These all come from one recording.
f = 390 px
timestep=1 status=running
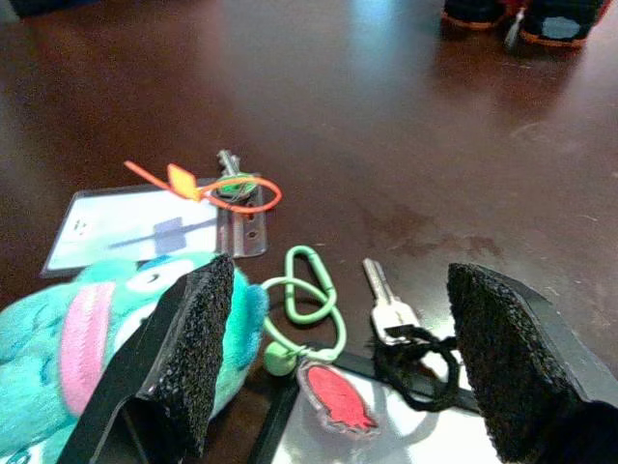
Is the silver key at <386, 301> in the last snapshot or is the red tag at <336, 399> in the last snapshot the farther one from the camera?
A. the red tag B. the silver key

B. the silver key

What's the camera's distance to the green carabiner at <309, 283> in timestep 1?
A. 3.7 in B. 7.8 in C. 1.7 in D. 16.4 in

B. 7.8 in

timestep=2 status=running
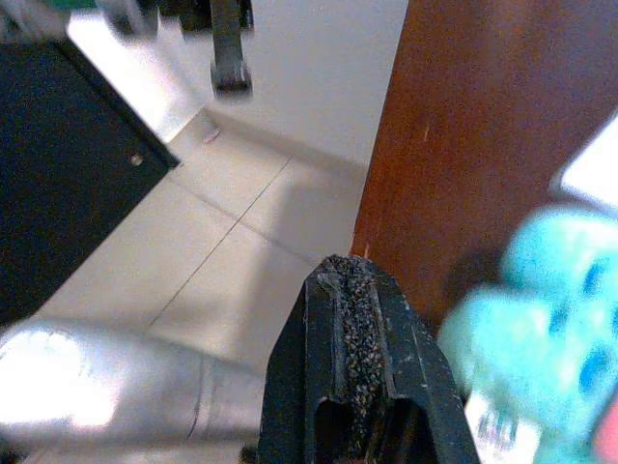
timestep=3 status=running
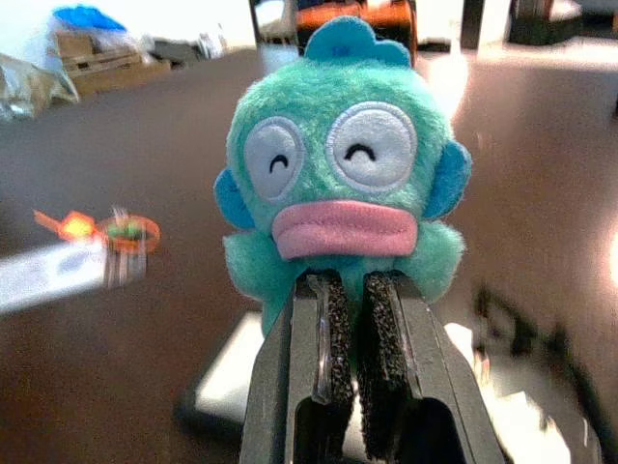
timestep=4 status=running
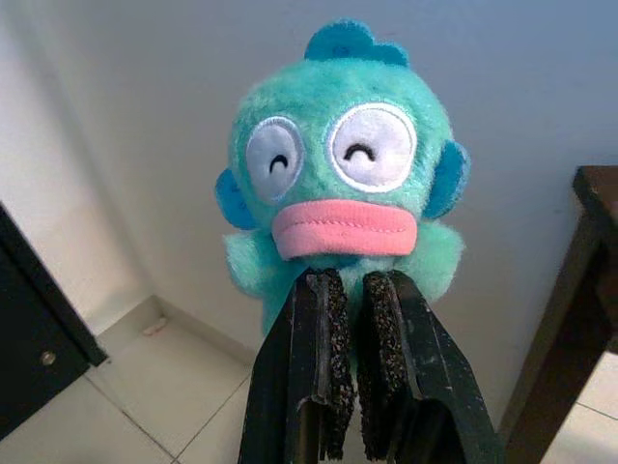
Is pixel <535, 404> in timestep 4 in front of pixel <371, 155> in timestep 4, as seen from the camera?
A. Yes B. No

B. No

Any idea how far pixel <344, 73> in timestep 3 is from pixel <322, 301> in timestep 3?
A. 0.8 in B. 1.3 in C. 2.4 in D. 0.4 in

C. 2.4 in

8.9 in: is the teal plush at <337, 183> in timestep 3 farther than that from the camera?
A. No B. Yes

A. No

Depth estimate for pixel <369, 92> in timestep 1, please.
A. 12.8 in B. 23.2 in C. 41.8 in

A. 12.8 in

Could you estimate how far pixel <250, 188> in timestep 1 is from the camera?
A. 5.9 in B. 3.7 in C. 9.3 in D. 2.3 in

C. 9.3 in

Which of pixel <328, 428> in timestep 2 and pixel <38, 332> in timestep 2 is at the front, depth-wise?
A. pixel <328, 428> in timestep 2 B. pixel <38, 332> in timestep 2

A. pixel <328, 428> in timestep 2

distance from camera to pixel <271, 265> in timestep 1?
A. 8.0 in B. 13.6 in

A. 8.0 in

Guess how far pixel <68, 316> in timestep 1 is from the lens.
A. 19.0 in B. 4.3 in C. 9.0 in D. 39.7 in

B. 4.3 in

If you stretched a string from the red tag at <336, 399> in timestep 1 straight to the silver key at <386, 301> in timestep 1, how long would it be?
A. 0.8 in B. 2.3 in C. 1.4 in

B. 2.3 in

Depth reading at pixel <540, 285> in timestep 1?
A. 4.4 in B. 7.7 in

B. 7.7 in

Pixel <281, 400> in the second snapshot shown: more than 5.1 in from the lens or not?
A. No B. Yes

A. No

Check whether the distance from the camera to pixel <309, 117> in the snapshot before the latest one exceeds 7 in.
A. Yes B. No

B. No

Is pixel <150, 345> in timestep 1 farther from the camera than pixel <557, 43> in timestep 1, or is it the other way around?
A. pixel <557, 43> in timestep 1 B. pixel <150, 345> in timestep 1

A. pixel <557, 43> in timestep 1

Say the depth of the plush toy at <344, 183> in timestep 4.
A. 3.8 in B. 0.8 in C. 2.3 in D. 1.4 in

A. 3.8 in

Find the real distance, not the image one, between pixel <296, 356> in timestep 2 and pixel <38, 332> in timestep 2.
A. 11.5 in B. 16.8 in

A. 11.5 in

